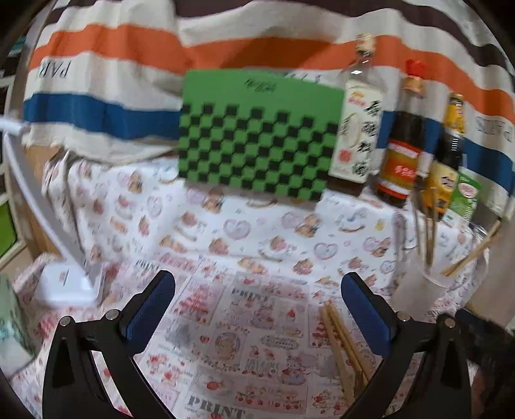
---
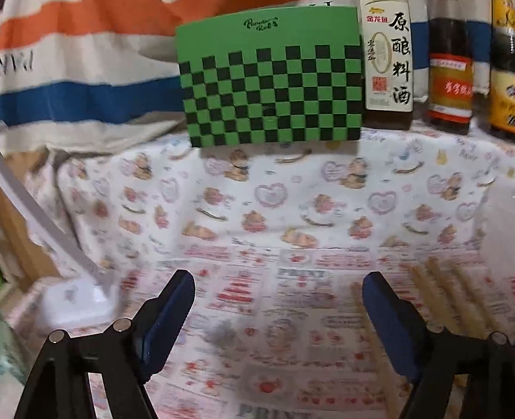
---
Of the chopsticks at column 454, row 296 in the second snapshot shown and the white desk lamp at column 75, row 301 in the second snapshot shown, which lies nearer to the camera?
The chopsticks.

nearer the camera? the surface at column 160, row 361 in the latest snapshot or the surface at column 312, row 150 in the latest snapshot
The surface at column 160, row 361 in the latest snapshot.

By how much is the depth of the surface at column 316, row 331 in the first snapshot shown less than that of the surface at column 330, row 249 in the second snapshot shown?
9.6 centimetres.

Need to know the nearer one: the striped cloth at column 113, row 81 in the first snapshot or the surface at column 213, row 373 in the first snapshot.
The surface at column 213, row 373 in the first snapshot.

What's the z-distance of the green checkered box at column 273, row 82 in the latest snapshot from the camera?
Approx. 21.0 centimetres.

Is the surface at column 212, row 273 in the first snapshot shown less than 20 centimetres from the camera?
No.

